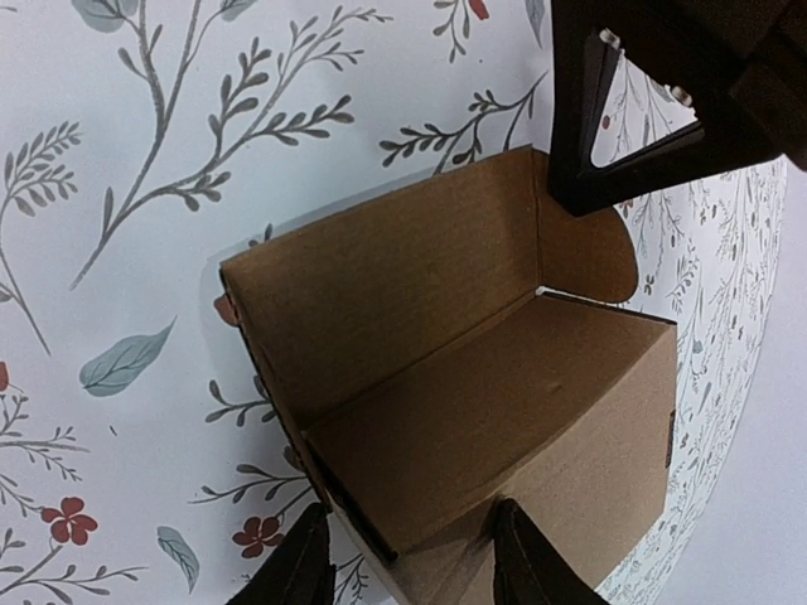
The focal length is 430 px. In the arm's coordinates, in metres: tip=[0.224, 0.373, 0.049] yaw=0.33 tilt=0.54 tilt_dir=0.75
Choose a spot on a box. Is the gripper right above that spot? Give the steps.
Box: pixel (438, 390)
Where the gripper would land: (410, 521)
Gap right in the image ≈ 0.025 m
Gap up in the image ≈ 0.019 m
Image right, in the arm's axes = (cos(yaw), sin(yaw)) = (cos(0.33), sin(0.33)) = (0.946, 0.324)
Image up, in the arm's axes = (-sin(yaw), cos(yaw)) = (-0.324, 0.946)
Move = gap right × image right + gap up × image up = 0.025 × (0.946, 0.324) + 0.019 × (-0.324, 0.946) = (0.017, 0.026) m
Target = tip + move = (0.224, 0.373) + (0.017, 0.026) = (0.241, 0.399) m
Length of the move = √(0.017² + 0.026²) = 0.031 m
Lined up (within 0.02 m)? 0.031 ≥ 0.02, so no
